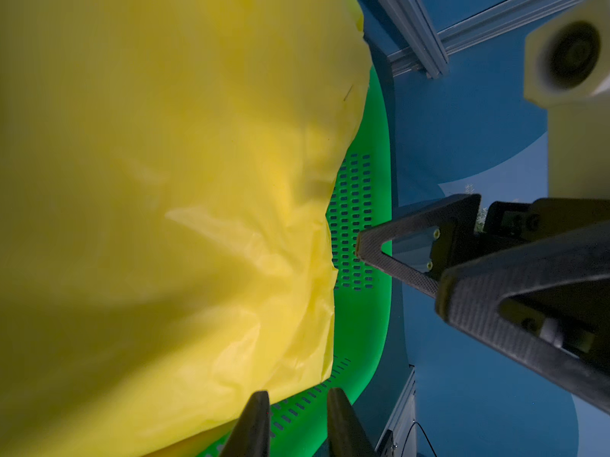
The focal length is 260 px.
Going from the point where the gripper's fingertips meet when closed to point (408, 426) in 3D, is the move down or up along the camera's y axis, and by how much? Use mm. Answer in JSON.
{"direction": "down", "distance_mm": 436}

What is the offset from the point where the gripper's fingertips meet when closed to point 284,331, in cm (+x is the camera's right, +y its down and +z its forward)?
(-1.1, 0.5, 6.0)

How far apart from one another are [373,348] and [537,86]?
0.213 m

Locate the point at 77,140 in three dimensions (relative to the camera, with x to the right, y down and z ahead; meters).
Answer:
(-0.065, -0.023, 0.073)

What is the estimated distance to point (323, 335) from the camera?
7.16 inches

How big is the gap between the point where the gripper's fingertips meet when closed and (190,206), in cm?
7.5

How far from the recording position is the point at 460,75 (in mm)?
530

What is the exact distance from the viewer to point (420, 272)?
0.466 feet

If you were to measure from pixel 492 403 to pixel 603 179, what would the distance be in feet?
2.408

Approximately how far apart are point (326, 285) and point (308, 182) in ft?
0.248

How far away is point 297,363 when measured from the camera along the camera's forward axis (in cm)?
16.8

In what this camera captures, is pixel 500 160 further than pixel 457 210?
Yes

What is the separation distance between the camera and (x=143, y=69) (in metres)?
0.079

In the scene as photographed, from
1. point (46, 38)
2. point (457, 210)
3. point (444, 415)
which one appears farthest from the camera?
point (444, 415)

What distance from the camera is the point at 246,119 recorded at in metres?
0.111

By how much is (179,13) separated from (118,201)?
0.195 feet

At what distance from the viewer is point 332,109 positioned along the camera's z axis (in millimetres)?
154

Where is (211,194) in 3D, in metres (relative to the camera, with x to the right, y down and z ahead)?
(-0.038, -0.012, 0.103)

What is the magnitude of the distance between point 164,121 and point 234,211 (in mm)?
40

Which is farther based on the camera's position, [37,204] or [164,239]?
[164,239]

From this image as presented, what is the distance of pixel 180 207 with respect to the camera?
0.096 metres

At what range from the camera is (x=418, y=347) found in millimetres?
669

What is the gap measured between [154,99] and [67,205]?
0.130 feet

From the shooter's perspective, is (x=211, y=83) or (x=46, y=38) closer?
(x=46, y=38)

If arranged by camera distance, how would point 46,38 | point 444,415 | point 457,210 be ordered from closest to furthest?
1. point 46,38
2. point 457,210
3. point 444,415

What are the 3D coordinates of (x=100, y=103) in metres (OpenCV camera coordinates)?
(-0.059, -0.034, 0.074)

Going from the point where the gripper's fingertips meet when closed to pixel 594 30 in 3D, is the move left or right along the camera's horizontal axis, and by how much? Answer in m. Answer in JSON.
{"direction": "right", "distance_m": 0.103}
